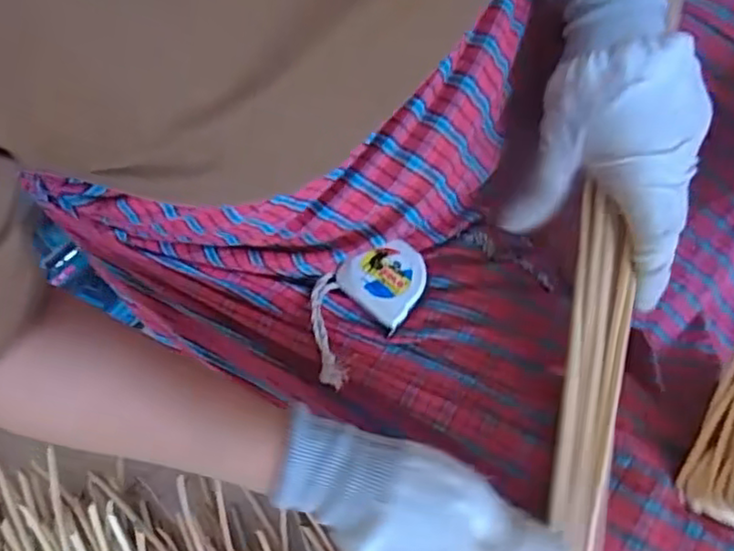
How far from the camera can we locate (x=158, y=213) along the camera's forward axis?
0.36 metres

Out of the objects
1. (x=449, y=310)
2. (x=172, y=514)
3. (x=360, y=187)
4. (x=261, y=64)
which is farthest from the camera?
(x=172, y=514)

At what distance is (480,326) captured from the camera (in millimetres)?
438

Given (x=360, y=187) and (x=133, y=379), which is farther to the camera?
(x=360, y=187)

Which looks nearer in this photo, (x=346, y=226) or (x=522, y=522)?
(x=522, y=522)

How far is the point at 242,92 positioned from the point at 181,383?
166 mm

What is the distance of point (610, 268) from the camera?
1.362 ft

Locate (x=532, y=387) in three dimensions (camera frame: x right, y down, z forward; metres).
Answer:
(0.105, 0.072, 0.422)

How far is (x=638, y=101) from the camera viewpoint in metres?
0.39

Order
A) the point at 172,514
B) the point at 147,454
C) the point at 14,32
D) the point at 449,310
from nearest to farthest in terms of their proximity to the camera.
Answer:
the point at 14,32
the point at 147,454
the point at 449,310
the point at 172,514

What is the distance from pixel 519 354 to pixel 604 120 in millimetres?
148

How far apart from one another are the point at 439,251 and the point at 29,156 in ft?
0.95

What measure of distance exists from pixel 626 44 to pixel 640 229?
104 millimetres

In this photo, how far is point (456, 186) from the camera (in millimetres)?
430

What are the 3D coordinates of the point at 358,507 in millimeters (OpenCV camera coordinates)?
(-4, 117, 324)

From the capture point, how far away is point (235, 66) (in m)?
0.23

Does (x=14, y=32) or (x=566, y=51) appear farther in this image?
(x=566, y=51)

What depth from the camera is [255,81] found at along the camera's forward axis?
24.2 centimetres

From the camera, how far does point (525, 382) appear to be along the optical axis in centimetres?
42.4

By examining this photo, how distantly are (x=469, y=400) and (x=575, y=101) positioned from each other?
18.6cm

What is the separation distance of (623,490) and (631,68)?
239 millimetres

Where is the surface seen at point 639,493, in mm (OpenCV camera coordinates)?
(159, 128, 384)

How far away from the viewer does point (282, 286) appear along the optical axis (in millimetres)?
425
